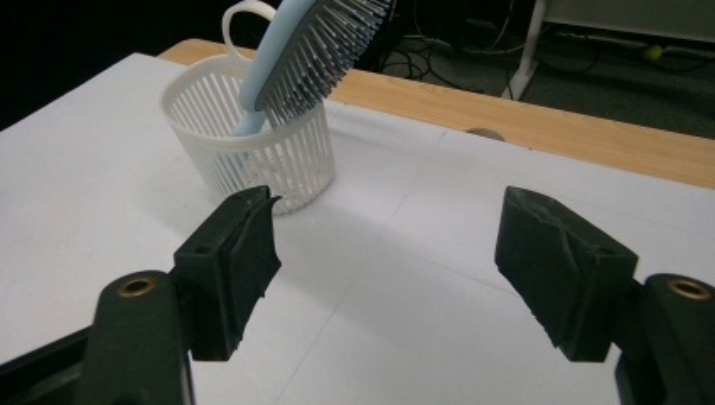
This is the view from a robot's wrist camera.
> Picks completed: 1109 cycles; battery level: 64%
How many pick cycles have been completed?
1109 cycles
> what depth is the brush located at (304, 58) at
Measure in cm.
20.3
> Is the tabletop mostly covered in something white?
Yes, it is.
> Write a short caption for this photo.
A robot gripper reaches over a white-covered table where a hairbrush rests in a small plastic basket.
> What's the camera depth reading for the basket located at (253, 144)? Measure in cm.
24.7
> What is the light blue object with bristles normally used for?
Brushing hair
